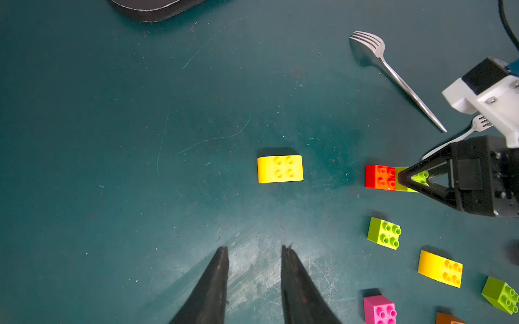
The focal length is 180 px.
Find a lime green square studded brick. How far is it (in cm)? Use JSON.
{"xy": [384, 232], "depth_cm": 25.2}
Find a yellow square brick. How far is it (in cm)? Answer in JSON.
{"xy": [278, 169], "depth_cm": 23.5}
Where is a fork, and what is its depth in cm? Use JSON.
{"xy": [366, 38], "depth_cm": 29.1}
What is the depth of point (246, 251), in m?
0.236
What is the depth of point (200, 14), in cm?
26.0
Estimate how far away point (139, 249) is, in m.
0.215
